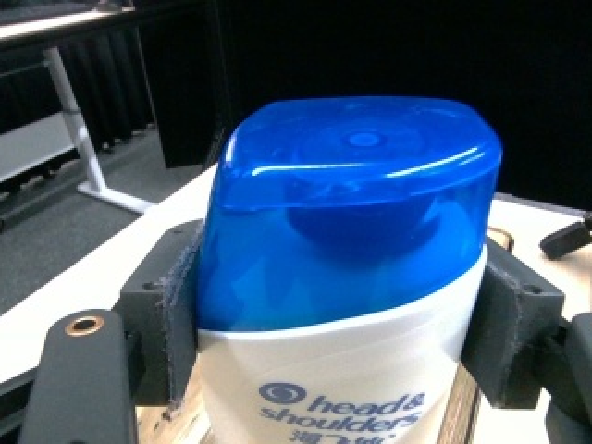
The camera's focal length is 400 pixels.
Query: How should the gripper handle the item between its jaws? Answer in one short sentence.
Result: Hold it upright with a firm but gentle grip so it doesn't slip or get squeezed.
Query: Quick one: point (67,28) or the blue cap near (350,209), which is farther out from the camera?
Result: Looks like point (67,28).
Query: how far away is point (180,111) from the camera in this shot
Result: About 152.3 centimetres.
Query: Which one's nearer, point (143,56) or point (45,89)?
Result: It looks like point (143,56) is nearer.
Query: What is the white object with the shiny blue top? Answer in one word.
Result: Bottle
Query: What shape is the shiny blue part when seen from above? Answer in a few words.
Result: Oval with pointed ends
